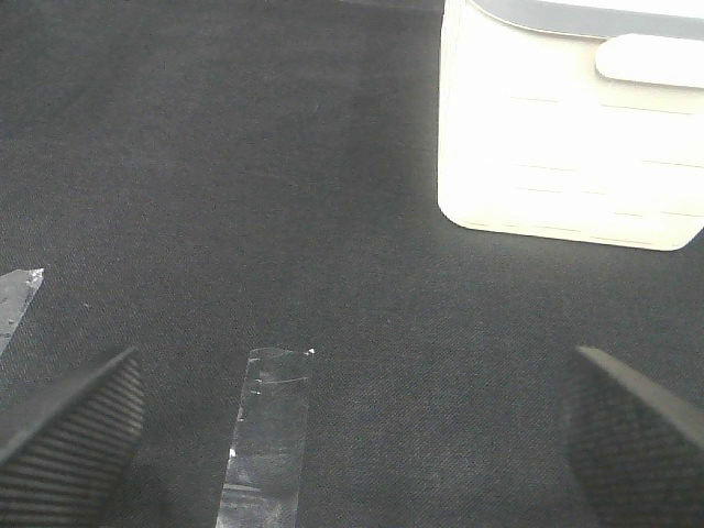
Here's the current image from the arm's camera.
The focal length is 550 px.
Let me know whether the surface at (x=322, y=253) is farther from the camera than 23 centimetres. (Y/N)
Y
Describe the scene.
A black fabric-like surface fills most of the view, with a cream-white item with rounded corners at the top right. Strips of clear, shiny tape lie on the surface at the left and bottom. Two dark ridged gripper fingers show at the lower left and right edges.
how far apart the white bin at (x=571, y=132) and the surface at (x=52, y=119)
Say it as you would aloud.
forty-five centimetres
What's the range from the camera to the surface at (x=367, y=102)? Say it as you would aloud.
fifty-six centimetres
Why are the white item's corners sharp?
They aren't sharp; the white item's visible lower corners are rounded.
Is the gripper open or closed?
The gripper is open, with its two fingers wide apart.
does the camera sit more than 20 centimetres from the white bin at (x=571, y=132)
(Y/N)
Y
